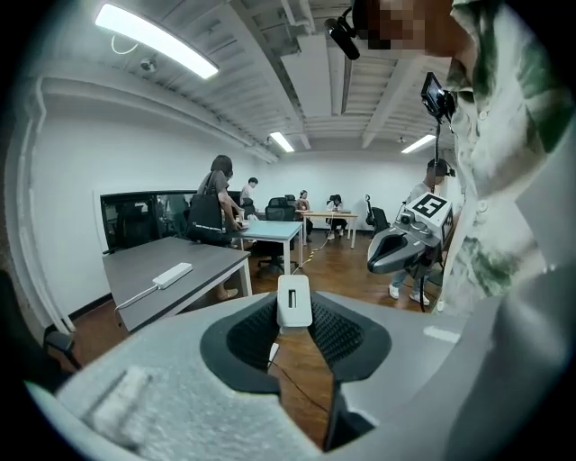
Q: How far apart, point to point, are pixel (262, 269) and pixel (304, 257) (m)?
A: 0.79
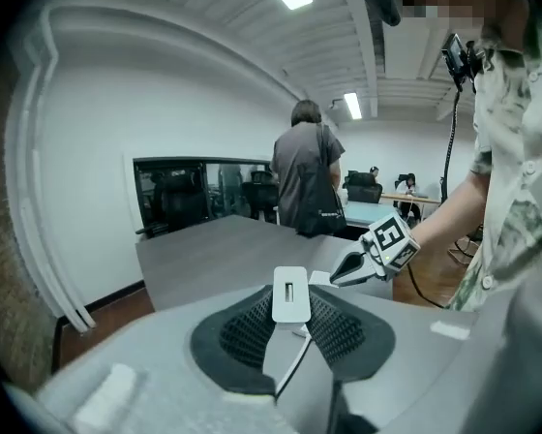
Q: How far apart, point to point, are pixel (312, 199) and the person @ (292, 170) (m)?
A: 0.24
